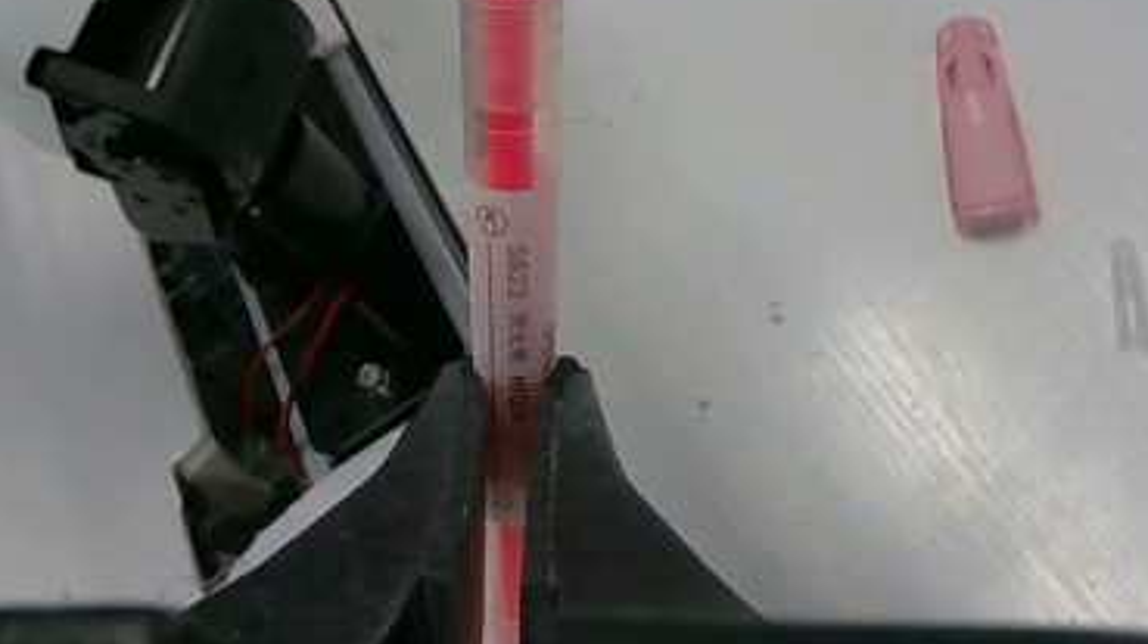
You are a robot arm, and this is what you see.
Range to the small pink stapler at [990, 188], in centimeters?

Estimated at 39.9 centimeters.

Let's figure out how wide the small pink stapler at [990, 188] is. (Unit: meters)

0.024 meters or so.

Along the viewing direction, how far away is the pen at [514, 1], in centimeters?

11.5 centimeters or so.

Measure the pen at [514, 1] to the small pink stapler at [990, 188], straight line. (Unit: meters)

0.318 meters or so.

